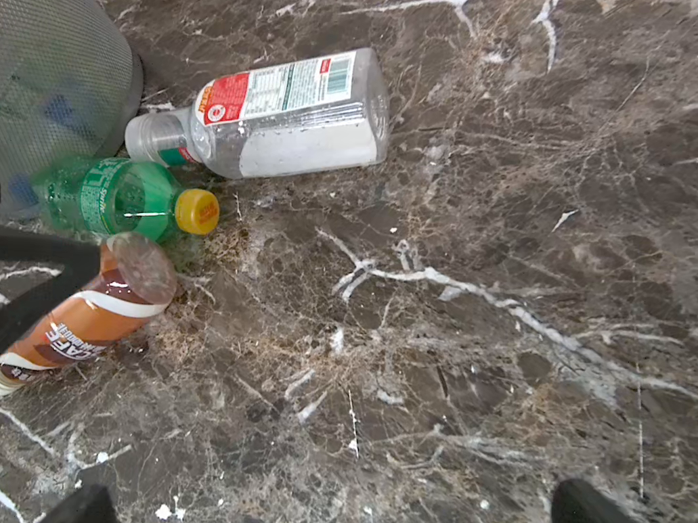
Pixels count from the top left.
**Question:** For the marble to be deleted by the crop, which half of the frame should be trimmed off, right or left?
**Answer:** right

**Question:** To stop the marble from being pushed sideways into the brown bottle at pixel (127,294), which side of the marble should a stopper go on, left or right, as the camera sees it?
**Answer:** left

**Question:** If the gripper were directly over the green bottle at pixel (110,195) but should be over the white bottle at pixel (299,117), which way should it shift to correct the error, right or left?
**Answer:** right

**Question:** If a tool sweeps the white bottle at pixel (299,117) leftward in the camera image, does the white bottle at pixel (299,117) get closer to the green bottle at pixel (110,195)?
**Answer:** yes

